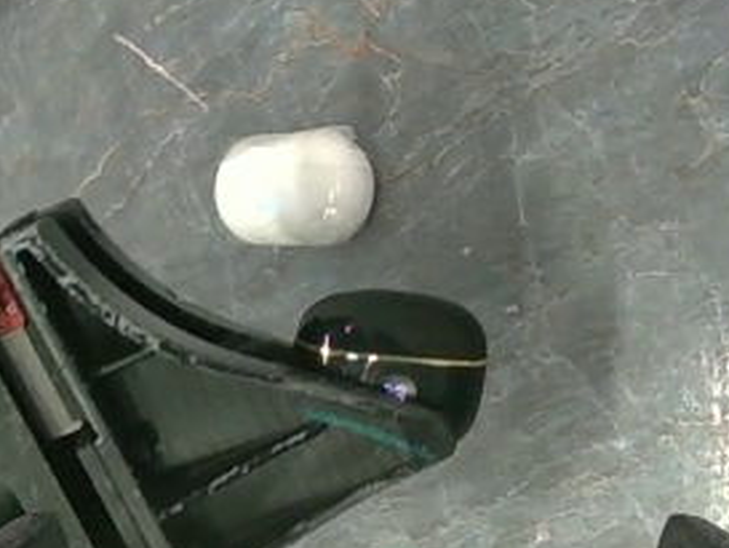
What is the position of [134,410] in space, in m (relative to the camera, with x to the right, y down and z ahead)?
(-0.057, 0.034, 0.256)

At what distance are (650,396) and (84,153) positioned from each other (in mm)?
285

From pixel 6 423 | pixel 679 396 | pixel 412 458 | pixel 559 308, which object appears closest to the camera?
pixel 6 423

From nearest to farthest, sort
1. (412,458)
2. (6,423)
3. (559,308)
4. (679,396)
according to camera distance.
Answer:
(6,423), (412,458), (679,396), (559,308)

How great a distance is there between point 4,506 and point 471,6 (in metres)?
0.22

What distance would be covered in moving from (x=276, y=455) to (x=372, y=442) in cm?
2.6

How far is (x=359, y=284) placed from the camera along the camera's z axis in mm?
379

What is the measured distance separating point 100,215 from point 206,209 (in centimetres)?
6.8

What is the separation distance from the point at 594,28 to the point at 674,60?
2.9cm

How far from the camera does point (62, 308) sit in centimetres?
24.6

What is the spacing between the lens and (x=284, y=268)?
401mm

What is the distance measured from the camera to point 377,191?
0.38 m

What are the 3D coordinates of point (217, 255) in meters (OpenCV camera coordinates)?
(-0.059, -0.007, 0.424)

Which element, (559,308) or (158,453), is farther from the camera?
(559,308)

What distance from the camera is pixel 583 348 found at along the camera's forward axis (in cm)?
32.4

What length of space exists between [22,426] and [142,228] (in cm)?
21.8

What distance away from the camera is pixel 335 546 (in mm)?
380

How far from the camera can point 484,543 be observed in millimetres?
341

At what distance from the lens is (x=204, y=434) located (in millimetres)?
262

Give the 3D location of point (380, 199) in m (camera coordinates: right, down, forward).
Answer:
(0.006, -0.026, 0.376)

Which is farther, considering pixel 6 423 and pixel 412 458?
pixel 412 458

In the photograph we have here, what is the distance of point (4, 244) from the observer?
9.44 inches

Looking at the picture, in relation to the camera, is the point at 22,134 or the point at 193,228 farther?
the point at 22,134
